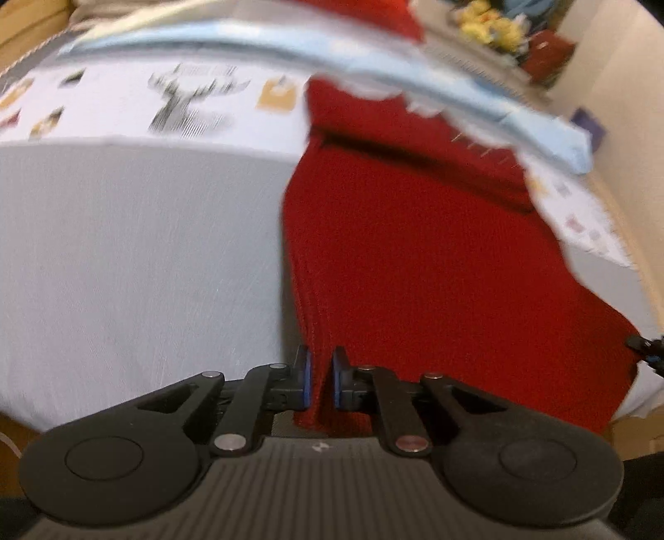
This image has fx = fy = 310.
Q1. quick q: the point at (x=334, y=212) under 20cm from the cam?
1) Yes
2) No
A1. 2

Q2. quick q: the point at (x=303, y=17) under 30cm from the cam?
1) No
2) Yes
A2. 1

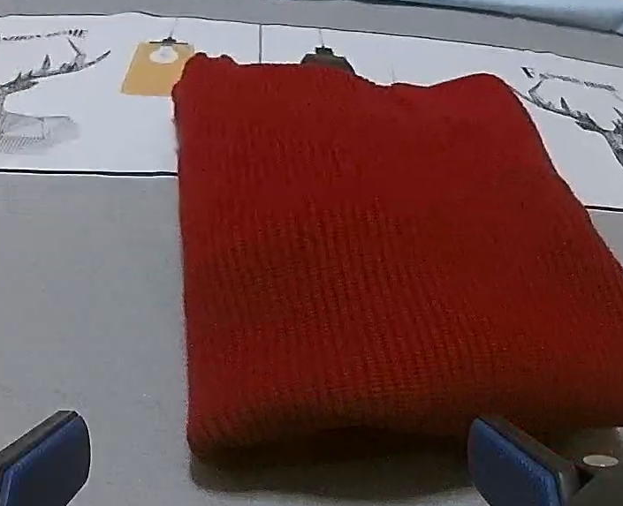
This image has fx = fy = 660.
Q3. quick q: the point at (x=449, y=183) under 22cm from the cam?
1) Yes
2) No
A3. 2

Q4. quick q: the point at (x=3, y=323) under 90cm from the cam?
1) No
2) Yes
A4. 2

